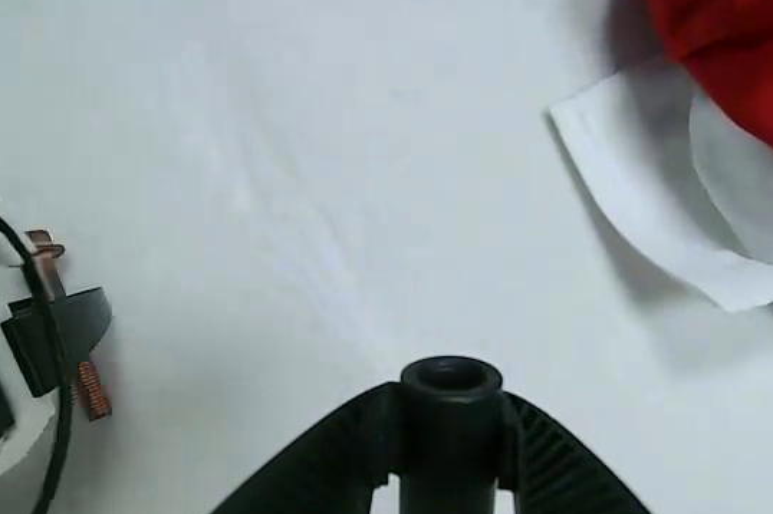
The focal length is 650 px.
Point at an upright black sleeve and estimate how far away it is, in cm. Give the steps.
Position in the image: (450, 467)
Edges: (404, 461), (500, 461)
Span in the image = 500 - 404 = 96 px
Actual span ≈ 1.9 cm
Distance = focal length * actual span / span in the image = 650 * 1.9 / 96 = 12.9 cm
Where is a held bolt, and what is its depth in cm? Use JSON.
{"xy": [51, 259], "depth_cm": 24.8}
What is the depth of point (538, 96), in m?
0.265
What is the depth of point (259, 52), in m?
0.261
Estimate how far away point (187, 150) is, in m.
0.258
